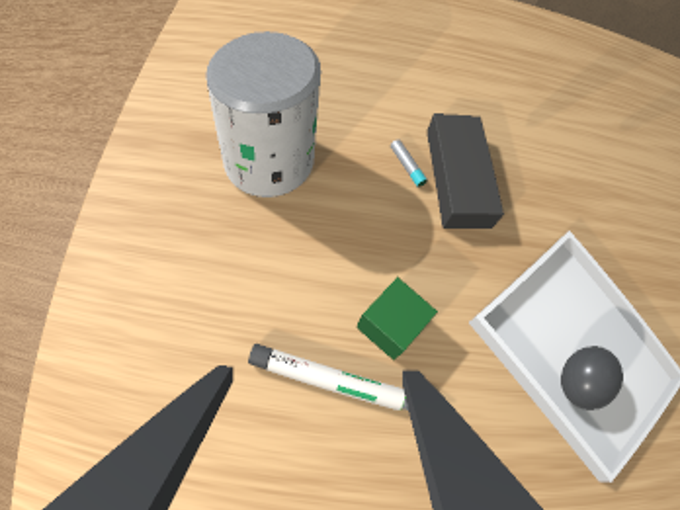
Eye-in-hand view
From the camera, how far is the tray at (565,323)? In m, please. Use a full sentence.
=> Relative to the camera, the tray at (565,323) sits at a depth of 0.345 meters.
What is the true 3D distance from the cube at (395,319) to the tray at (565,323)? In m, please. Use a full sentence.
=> The vector from the cube at (395,319) to the tray at (565,323) has a length of 0.150 meters.
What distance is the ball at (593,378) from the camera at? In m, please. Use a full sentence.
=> Measured from the camera, the ball at (593,378) is 0.285 meters away.
